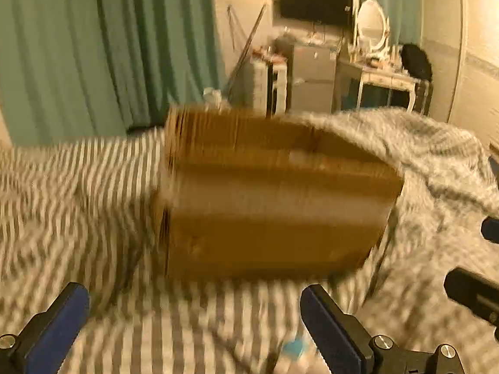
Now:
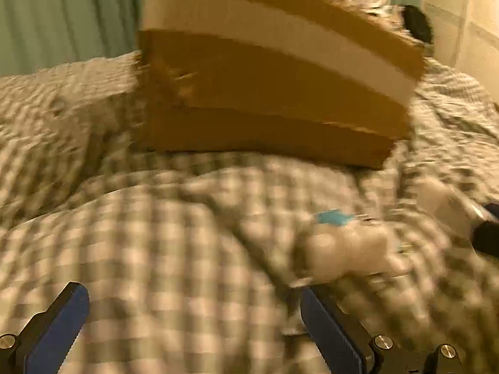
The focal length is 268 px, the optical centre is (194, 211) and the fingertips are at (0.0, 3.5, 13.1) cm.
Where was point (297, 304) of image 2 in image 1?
out of view
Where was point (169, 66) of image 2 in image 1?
[183, 235]
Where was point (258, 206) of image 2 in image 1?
[247, 329]
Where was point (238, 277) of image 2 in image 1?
out of view
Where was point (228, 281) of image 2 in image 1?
out of view
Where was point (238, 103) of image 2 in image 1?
[235, 256]
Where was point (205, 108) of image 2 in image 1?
[211, 261]
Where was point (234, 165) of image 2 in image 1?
[232, 293]
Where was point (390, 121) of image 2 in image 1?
[365, 239]
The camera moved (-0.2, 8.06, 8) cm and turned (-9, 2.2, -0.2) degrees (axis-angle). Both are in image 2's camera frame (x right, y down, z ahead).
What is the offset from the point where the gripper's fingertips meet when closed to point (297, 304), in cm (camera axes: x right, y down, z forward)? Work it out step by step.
Same point in image 1: out of view, so can't triangulate
Depth by eye ≈ 14.6 cm
Right of the camera ≈ 6.2 cm
Down from the camera ≈ 5.6 cm
From the fingertips = (right, down, depth) - fingertips = (6.2, 5.6, 14.6) - (0.0, 3.5, 13.1) = (6.2, 2.1, 1.5) cm
Between the fingers? no
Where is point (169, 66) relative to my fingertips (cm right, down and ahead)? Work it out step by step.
Same point in image 1: (183, 235)
Lens distortion: too large to triangulate
Depth by eye ≈ 15.5 cm
Right of the camera ≈ -1.6 cm
Down from the camera ≈ -9.4 cm
From the fingertips = (right, down, depth) - fingertips = (-1.6, -9.4, 15.5) - (0.0, 3.5, 13.1) = (-1.6, -12.9, 2.4) cm
Between the fingers? no
